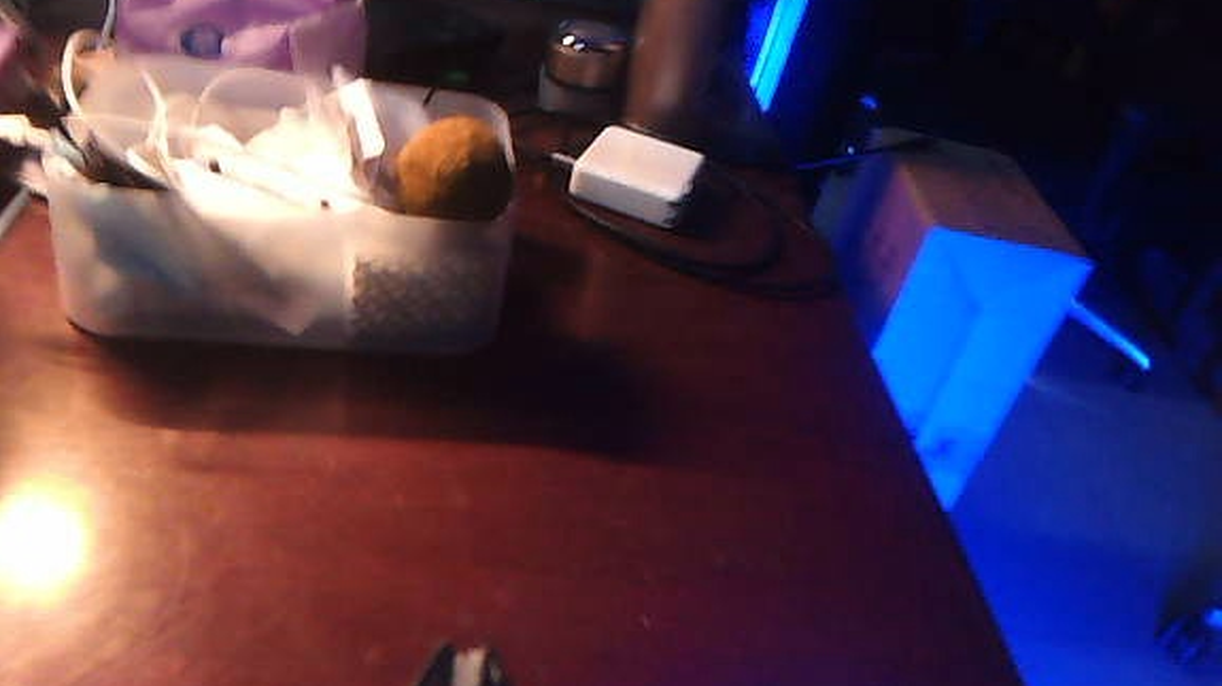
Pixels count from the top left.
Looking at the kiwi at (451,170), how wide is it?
About 5.8 cm
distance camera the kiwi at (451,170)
About 46.2 cm
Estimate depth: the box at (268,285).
About 47.2 cm
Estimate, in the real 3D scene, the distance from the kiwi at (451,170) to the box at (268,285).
About 10.6 cm
